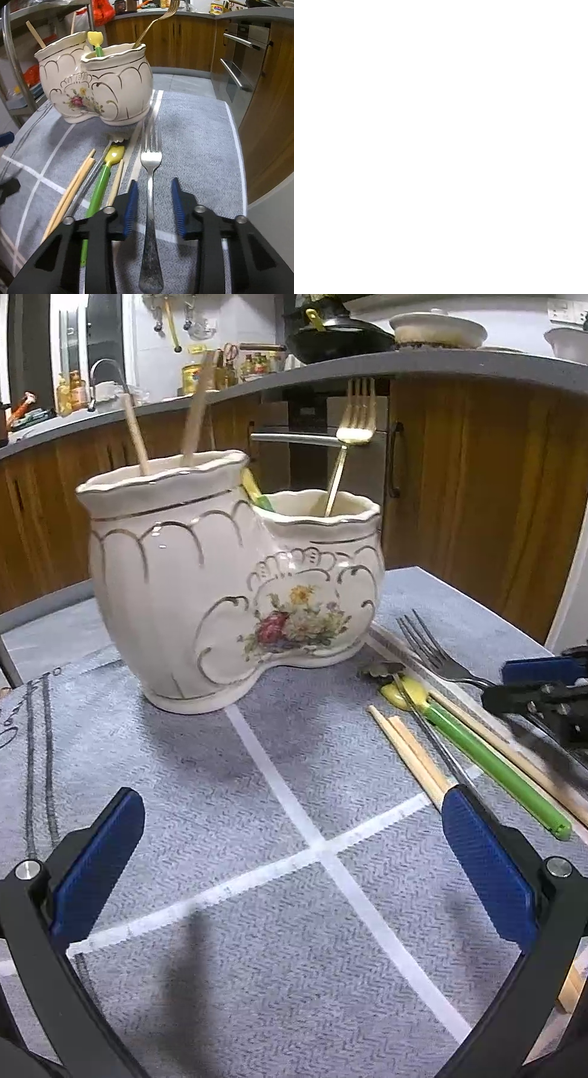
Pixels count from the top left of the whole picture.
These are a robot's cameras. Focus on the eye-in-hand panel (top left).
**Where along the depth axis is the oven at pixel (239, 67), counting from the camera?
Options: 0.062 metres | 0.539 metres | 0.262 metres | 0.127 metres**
0.539 metres

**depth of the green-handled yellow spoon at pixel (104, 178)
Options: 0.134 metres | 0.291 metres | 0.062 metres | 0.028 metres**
0.134 metres

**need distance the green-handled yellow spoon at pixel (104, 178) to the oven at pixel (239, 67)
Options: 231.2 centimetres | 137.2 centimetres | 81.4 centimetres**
81.4 centimetres

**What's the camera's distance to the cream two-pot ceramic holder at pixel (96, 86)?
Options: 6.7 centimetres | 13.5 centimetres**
13.5 centimetres

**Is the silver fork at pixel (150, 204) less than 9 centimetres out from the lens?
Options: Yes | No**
No

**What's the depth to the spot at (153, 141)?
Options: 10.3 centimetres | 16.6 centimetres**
16.6 centimetres

